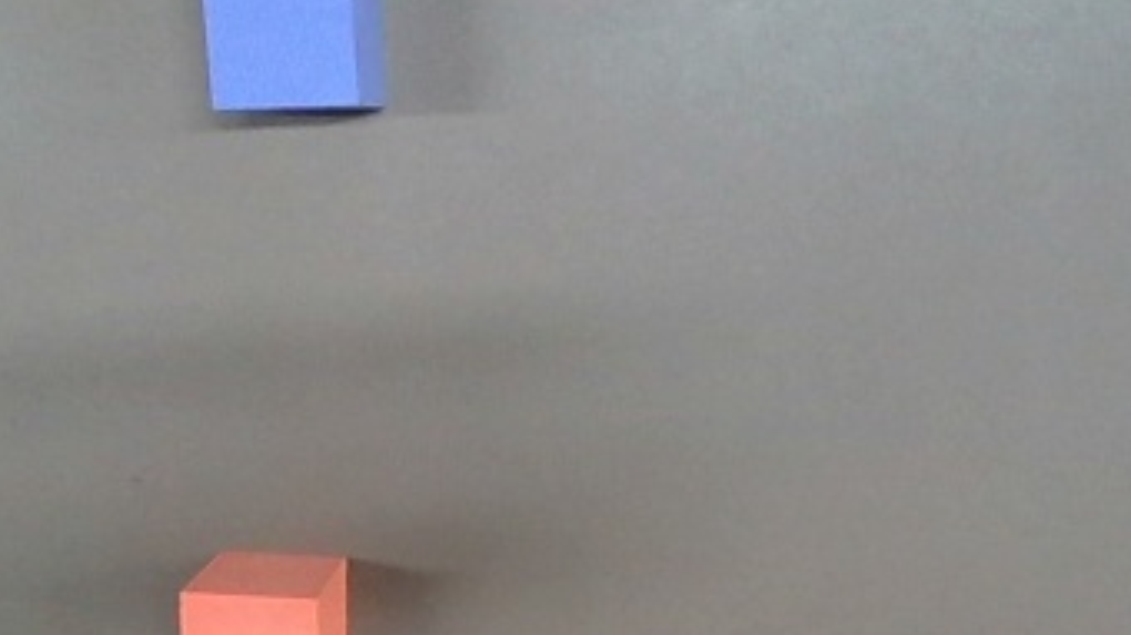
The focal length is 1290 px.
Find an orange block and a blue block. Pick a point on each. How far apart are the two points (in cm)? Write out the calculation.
Orange block: at (264, 620), depth ≈ 56.6 cm
Blue block: at (287, 14), depth ≈ 50.8 cm
Gap across the image ≈ 25.0 cm
Depth gap = 56.6 − 50.8 = 5.8 cm
Distance = √(gap across the image² + depth gap²) = √(25.0² + 5.8²) = 25.7 cm
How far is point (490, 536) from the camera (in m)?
0.61
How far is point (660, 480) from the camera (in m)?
0.61
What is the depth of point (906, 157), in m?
0.57
